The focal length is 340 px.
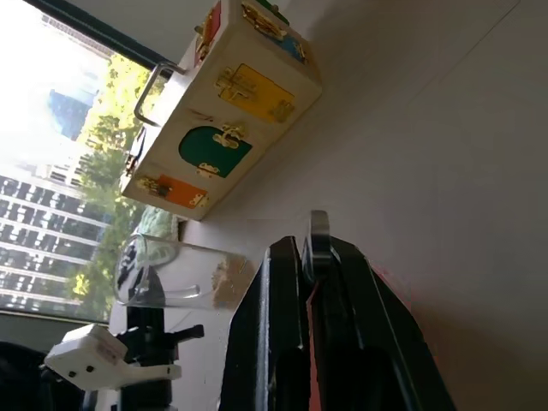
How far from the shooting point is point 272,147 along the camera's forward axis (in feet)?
1.348

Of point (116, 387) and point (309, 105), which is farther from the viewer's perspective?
point (309, 105)

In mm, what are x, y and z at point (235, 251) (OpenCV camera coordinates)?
(-42, 50, 391)

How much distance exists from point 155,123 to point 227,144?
9.2 centimetres

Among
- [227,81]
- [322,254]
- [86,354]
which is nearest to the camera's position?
[322,254]

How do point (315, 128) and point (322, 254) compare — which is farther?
point (315, 128)

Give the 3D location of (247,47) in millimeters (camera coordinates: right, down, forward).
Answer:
(-22, -151, 319)

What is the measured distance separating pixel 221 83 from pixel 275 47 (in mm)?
64

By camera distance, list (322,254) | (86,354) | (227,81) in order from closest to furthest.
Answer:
(322,254) < (86,354) < (227,81)

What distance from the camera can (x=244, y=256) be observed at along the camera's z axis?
36.6 cm

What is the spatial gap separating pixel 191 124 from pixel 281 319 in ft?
1.137

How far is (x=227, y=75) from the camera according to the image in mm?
338

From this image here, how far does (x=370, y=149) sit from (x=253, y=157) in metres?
0.184

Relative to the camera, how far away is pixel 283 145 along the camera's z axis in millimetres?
390

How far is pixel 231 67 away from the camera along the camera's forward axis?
332 millimetres

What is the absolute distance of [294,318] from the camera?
0.062 metres

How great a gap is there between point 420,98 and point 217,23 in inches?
8.20

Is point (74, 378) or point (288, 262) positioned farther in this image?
point (74, 378)

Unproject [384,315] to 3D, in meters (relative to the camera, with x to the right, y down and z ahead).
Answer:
(0.021, 0.020, 0.064)

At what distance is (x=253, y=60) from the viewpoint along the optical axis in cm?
32.8

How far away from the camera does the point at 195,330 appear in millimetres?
338

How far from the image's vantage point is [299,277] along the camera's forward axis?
7.3 cm

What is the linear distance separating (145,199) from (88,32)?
41.1 cm
